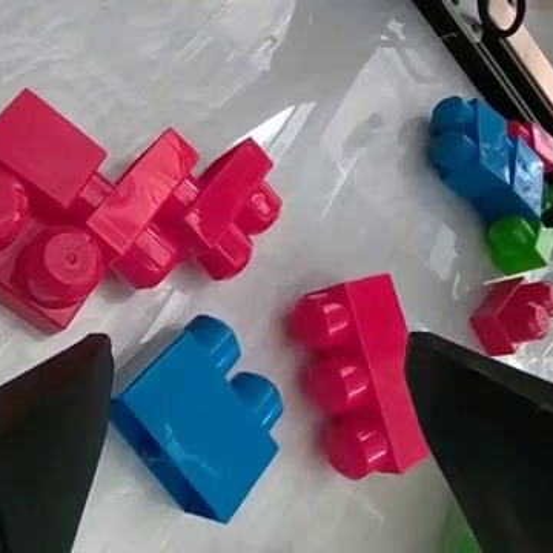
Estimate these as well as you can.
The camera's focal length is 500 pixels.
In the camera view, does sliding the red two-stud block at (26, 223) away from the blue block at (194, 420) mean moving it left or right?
left
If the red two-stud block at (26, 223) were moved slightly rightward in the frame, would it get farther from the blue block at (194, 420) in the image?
no
